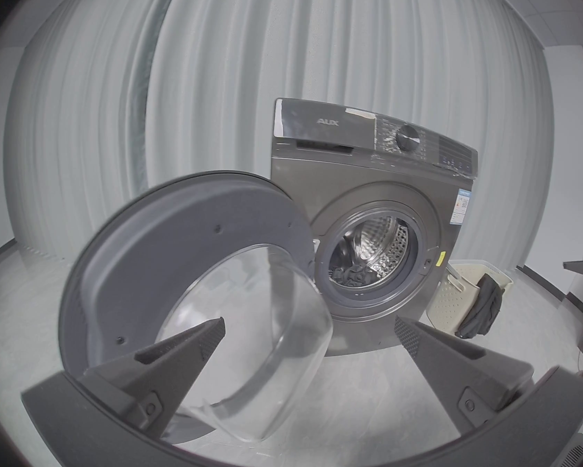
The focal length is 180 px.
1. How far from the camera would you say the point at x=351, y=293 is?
58.0cm.
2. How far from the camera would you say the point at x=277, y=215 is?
24.3cm.
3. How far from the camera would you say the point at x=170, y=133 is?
67.9cm.
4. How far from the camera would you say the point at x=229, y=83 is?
61.0cm.
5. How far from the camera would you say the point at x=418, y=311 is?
56.8cm.
